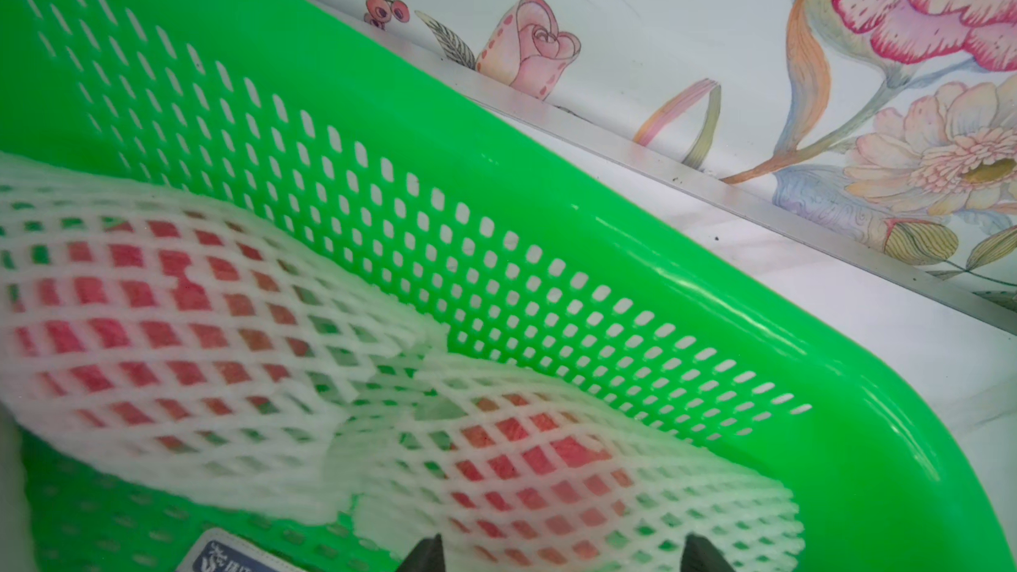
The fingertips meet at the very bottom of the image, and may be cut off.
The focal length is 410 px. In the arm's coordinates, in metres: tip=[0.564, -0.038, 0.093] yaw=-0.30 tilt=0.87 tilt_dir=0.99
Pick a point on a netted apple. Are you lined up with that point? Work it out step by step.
Netted apple: pixel (529, 468)
Where the gripper would land if lowered vertically: (544, 551)
Gap right in the picture ≈ -0.006 m
Gap up in the picture ≈ 0.020 m
Picture right, in the arm's axes = (cos(yaw), sin(yaw)) = (cos(-0.30), sin(-0.30)) = (0.955, -0.296)
Picture up, in the arm's axes = (-sin(yaw), cos(yaw)) = (0.296, 0.955)
Move = gap right × picture right + gap up × picture up = -0.006 × (0.955, -0.296) + 0.020 × (0.296, 0.955) = (0.000, 0.021) m
Target = tip + move = (0.564, -0.038) + (0.000, 0.021) = (0.564, -0.017) m
Length of the move = √(0.000² + 0.021²) = 0.021 m
Lined up (within 0.02 m)? 0.021 ≥ 0.02, so no
